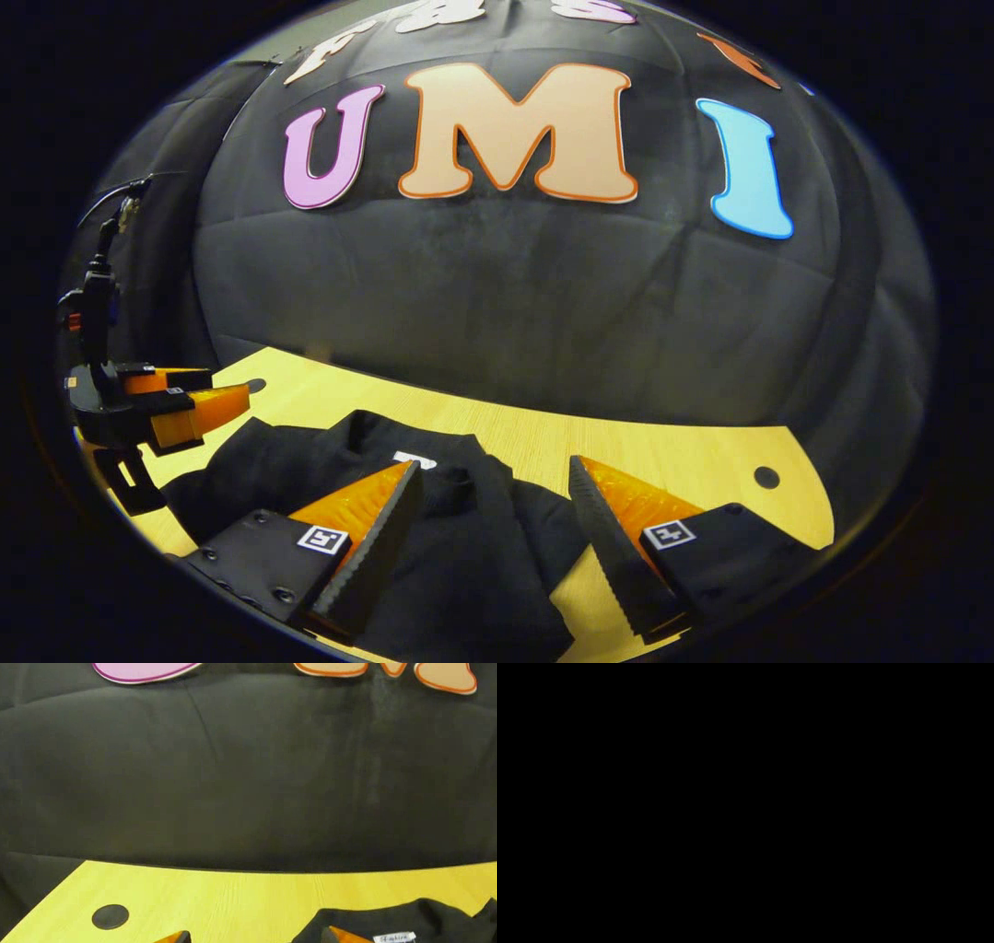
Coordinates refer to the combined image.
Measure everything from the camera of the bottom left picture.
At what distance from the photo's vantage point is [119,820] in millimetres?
418

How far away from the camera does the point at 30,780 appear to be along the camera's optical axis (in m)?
0.40

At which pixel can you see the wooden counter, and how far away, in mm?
(222, 908), 322 mm

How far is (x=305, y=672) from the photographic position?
353 mm

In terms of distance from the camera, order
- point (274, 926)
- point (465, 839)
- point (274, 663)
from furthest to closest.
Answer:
point (465, 839)
point (274, 663)
point (274, 926)

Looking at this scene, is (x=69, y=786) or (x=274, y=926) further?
(x=69, y=786)

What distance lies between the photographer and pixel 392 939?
0.793 ft

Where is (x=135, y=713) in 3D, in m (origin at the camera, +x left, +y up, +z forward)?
(0.176, 0.160, 0.379)

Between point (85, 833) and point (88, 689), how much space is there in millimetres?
288

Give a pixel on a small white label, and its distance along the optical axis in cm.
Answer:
(394,939), 24.2 cm

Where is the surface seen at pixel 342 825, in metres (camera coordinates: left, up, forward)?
(-0.146, -0.039, 0.407)

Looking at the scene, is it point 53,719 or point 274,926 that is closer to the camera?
point 274,926

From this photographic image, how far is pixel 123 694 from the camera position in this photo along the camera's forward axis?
0.37 meters

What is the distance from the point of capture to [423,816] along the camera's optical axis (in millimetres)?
401

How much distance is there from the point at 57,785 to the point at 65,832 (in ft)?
0.33

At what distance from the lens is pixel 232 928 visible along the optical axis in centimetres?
28.6

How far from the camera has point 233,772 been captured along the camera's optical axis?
1.293 feet

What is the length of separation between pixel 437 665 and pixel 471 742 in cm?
17.1

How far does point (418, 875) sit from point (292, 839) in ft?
0.76
